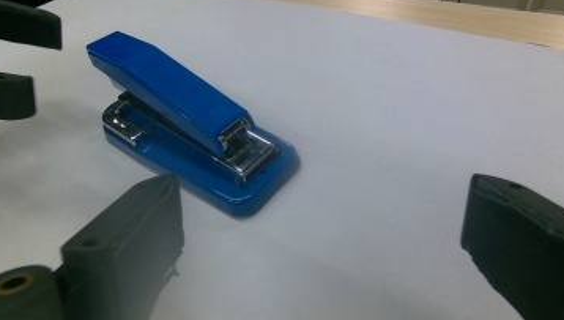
Assess if pixel (307, 35) is at a larger distance from the camera than pixel (7, 155).
[1] Yes
[2] No
=> 1
I'm wondering how far pixel (423, 270) is from pixel (389, 139).
[1] 4.0 centimetres
[2] 7.8 centimetres
=> 2
Pixel (109, 163) is how far from the camera?
[1] 21.2 centimetres
[2] 10.1 centimetres
=> 1
need distance pixel (109, 163) to pixel (474, 95)
[1] 48.9 centimetres
[2] 22.6 centimetres
=> 2
How much more remote from the camera is pixel (478, 98) than pixel (423, 270)?
[1] 6.7 centimetres
[2] 4.3 centimetres
[3] 2.7 centimetres
=> 1
Find the depth of pixel (474, 95).
[1] 20.4 centimetres
[2] 12.4 centimetres
[3] 4.6 centimetres
[4] 7.6 centimetres
=> 1
